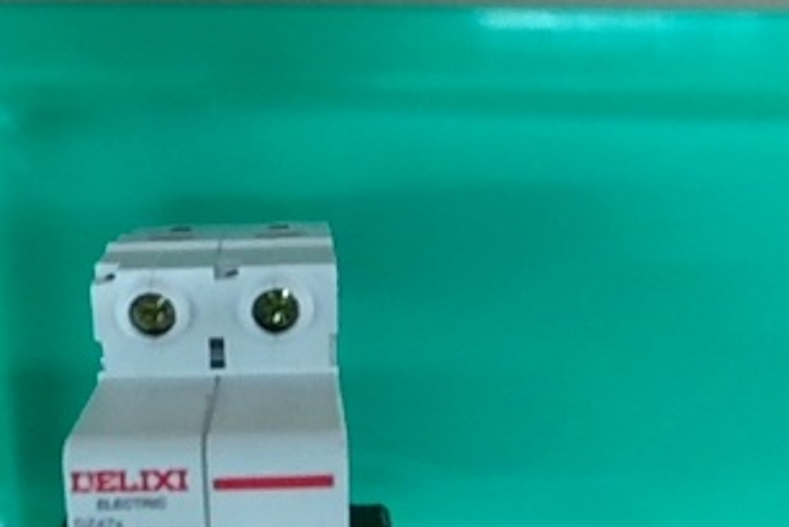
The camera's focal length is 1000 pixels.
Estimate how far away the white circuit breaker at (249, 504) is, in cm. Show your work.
Actual size ≈ 3.6 cm
Edge pixels: (66, 511), (349, 501)
Size in pixels = √((349 - 66)² + (511 - 501)²) = 283 px
Distance from the camera = focal length × actual size / size in pixels = 1000 × 3.6 / 283 = 12.7 cm
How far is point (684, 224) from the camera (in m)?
0.205
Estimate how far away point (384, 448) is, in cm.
22.2
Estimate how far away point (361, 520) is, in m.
0.151
